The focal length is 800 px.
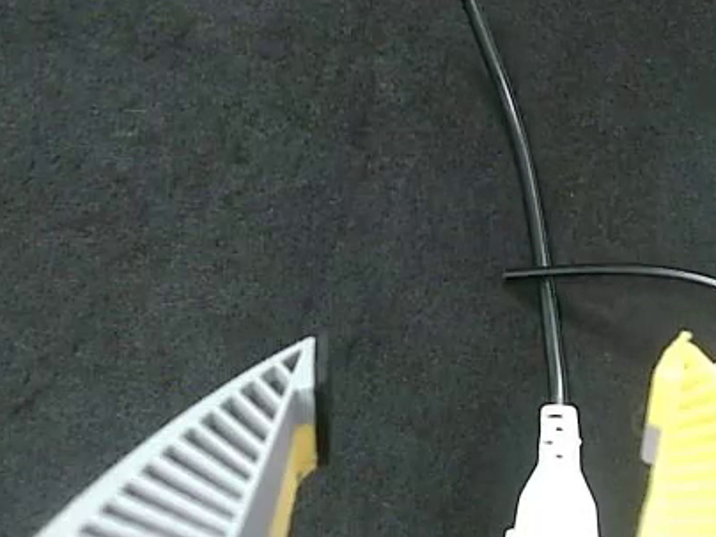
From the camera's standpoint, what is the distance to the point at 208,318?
0.222m

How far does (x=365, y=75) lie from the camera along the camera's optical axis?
0.247m

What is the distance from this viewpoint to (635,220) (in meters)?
0.239

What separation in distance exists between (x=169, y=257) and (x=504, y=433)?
4.06 inches

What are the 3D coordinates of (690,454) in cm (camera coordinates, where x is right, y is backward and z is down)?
(4.5, -11.1, 2.5)

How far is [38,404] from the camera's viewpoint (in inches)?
8.36

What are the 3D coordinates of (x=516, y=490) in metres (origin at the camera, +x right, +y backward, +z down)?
(0.041, -0.214, 0.058)

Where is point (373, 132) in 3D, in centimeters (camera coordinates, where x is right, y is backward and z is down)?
(0.5, -24.1, -4.1)

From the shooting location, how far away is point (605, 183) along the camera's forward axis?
242 millimetres

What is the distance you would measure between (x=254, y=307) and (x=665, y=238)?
0.122 meters

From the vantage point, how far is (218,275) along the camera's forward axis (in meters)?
0.225

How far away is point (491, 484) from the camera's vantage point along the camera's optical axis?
21.4 cm

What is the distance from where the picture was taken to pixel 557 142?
0.245 m

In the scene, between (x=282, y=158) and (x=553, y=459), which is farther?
(x=282, y=158)

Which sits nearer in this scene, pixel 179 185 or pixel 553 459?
pixel 553 459

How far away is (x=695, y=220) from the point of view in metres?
0.240

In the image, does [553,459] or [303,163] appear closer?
[553,459]

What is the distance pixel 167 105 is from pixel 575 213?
0.412 ft

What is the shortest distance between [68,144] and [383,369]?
11.1cm

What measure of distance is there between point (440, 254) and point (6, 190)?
0.407 ft

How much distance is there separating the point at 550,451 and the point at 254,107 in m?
0.128
